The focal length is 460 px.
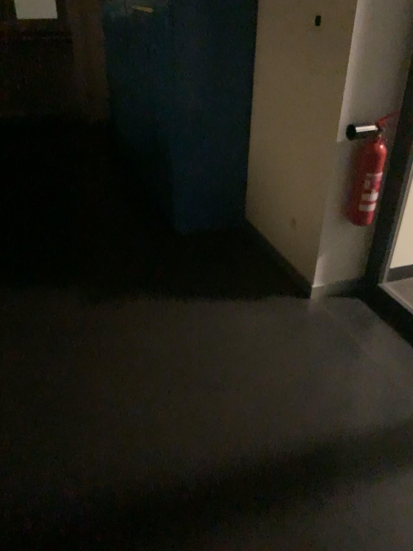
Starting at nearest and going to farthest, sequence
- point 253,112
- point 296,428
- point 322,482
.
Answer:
point 322,482, point 296,428, point 253,112

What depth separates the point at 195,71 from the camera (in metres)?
2.63

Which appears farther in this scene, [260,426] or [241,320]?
[241,320]

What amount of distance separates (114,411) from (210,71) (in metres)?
1.94

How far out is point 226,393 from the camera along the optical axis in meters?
1.90

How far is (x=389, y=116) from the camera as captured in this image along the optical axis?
83.9 inches

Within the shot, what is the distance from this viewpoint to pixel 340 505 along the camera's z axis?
1.49 metres

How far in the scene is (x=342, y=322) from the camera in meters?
2.31

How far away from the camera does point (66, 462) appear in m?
1.62

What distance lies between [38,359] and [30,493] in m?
0.66

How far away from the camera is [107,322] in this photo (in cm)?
231

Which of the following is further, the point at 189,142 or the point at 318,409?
the point at 189,142

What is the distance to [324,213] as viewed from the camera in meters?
2.31

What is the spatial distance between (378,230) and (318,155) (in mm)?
512

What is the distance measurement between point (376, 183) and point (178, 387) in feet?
4.45

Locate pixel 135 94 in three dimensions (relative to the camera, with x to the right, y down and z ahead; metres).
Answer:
(-0.51, -1.28, 3.38)

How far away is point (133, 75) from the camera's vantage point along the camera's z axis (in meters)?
3.34

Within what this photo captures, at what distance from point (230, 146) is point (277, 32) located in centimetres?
75

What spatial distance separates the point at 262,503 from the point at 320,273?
1.31 m

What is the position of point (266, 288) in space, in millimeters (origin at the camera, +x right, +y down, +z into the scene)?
(340, 105, 2568)

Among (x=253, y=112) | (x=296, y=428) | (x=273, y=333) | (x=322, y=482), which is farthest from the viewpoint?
(x=253, y=112)

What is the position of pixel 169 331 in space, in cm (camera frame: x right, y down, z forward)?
(-17, 30, 226)

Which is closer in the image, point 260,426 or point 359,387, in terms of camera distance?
point 260,426
